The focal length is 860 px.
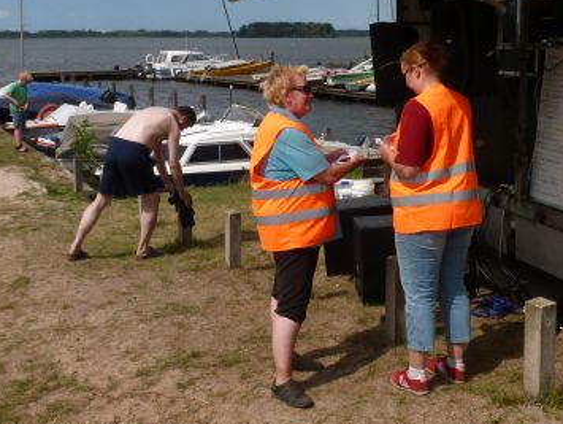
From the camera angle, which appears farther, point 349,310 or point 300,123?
point 349,310

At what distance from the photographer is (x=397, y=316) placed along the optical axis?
549 centimetres

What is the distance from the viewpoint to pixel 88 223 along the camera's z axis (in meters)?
7.85

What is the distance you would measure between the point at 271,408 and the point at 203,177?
9784 millimetres

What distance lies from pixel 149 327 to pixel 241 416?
1.68m

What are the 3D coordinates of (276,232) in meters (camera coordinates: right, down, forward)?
(-0.02, 0.11, 4.47)

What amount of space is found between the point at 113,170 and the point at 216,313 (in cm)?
186

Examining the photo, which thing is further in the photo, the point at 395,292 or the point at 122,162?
the point at 122,162

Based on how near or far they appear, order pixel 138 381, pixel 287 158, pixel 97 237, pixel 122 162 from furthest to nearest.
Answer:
pixel 97 237 → pixel 122 162 → pixel 138 381 → pixel 287 158

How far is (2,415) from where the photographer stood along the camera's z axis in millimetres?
4841

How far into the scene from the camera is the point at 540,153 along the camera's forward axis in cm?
592

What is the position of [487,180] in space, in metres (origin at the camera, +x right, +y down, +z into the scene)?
(1.65, -0.25, 6.80)

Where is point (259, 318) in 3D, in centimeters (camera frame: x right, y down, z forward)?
(-16, 76, 627)

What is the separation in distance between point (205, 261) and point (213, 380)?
2.80 m

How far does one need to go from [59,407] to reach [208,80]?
5182cm

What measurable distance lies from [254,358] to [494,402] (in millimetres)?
1580

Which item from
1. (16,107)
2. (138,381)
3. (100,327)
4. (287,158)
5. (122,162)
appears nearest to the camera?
(287,158)

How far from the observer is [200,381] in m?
5.15

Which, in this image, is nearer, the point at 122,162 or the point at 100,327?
the point at 100,327

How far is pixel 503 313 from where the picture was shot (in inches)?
241

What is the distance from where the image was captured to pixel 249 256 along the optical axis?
799cm

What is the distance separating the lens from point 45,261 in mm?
8060

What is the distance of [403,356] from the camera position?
17.4ft
